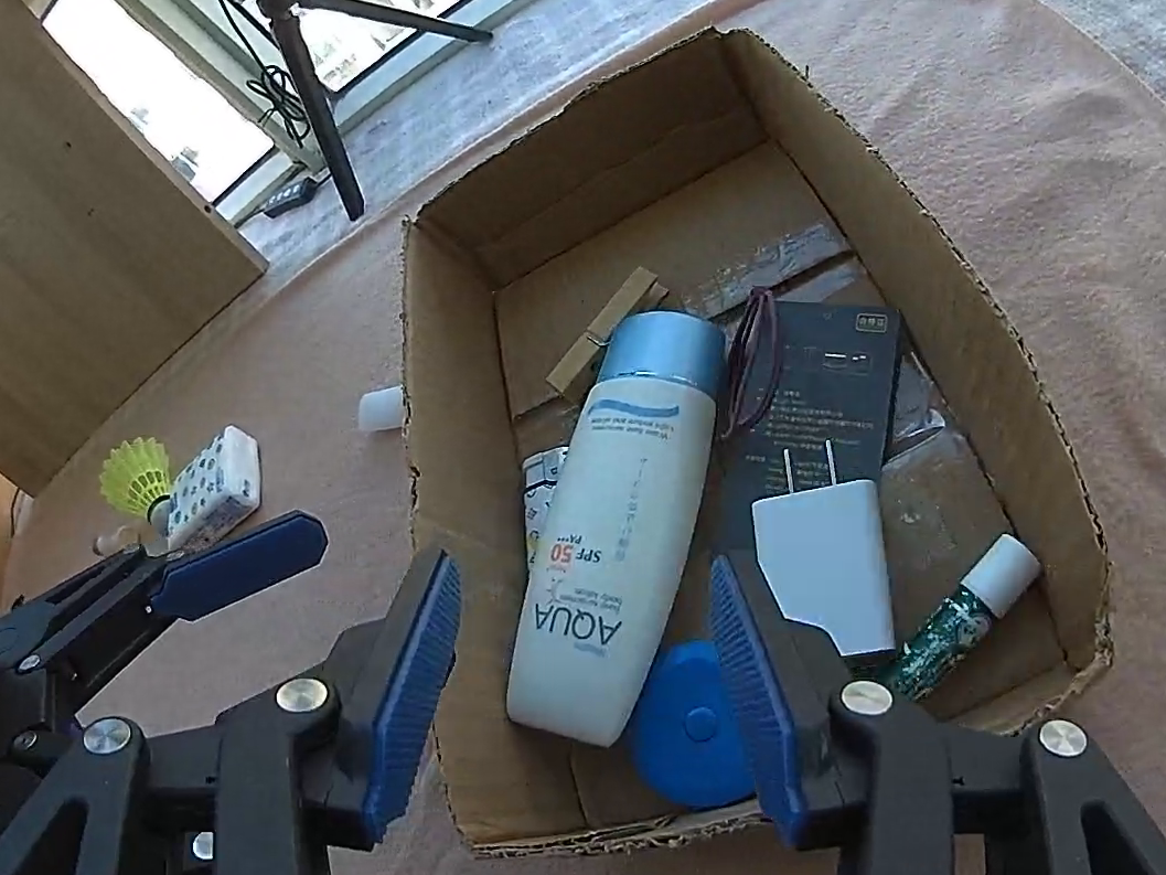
Question: If the arm picks up objects in order from the left of the image to the right, which does it grab first, the small white bottle at x=618, y=533 or the yellow shuttlecock?
Answer: the yellow shuttlecock

Question: Which horizontal direction in the camera image points from the small white bottle at x=618, y=533 toward the yellow shuttlecock: left or right?
Answer: left

Question: If the camera moved only as far as the yellow shuttlecock is away, would it still fall short of the small white bottle at x=618, y=533?
Answer: no

Question: In a depth map from this camera where larger values mean farther, would the small white bottle at x=618, y=533 have a larger value than the yellow shuttlecock?
Answer: no

